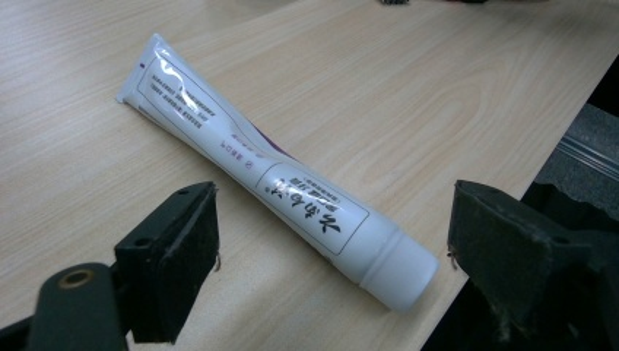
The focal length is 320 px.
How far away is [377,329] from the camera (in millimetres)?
126

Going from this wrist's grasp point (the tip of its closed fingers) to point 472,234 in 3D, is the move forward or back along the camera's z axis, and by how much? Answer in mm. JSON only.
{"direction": "back", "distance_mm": 29}

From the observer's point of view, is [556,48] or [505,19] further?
[505,19]

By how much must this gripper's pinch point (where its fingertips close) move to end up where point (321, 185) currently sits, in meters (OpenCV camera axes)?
(-0.004, -0.004, 0.019)

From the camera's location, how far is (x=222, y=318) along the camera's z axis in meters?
0.12

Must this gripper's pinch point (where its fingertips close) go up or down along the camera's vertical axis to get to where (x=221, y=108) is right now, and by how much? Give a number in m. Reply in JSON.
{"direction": "up", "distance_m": 0.041}

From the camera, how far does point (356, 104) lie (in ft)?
0.67

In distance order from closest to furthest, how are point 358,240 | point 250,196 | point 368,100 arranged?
point 358,240 → point 250,196 → point 368,100

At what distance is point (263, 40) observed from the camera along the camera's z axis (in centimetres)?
24.1

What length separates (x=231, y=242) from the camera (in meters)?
0.14

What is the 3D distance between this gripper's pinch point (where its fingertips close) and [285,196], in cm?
2.5

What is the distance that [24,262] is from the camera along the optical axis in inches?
5.18

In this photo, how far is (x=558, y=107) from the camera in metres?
0.22

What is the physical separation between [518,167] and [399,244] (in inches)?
4.46

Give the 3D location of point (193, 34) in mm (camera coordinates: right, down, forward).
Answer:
(-88, -107, 239)

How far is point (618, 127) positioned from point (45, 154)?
1667 millimetres

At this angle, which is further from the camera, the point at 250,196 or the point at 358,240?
the point at 250,196

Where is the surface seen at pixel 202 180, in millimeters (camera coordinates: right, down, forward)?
(-55, 2, 163)

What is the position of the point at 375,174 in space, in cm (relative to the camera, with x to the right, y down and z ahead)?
(3.6, -0.1, 17.3)

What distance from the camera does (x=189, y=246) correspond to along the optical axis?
7.6 centimetres

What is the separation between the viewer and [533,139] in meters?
0.20

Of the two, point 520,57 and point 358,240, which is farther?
point 520,57

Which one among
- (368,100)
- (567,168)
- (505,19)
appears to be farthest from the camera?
(567,168)

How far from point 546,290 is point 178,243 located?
77 millimetres

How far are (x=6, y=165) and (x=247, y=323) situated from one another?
147 mm

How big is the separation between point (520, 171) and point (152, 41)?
228 millimetres

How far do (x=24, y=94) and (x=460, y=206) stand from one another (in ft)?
0.80
